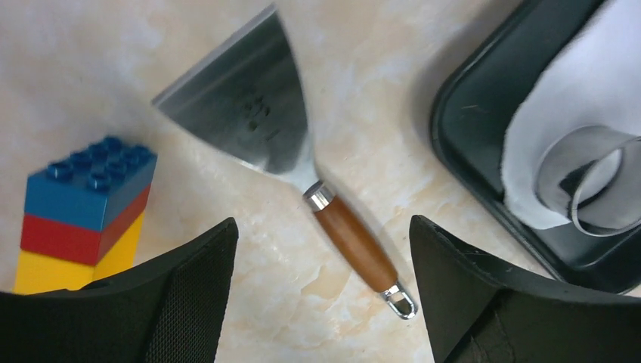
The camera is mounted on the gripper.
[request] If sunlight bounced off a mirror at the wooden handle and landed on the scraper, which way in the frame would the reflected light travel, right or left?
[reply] left
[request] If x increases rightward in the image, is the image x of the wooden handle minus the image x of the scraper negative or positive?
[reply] positive
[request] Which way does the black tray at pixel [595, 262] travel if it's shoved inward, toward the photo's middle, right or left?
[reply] left
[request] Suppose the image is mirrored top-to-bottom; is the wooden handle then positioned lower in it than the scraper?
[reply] no
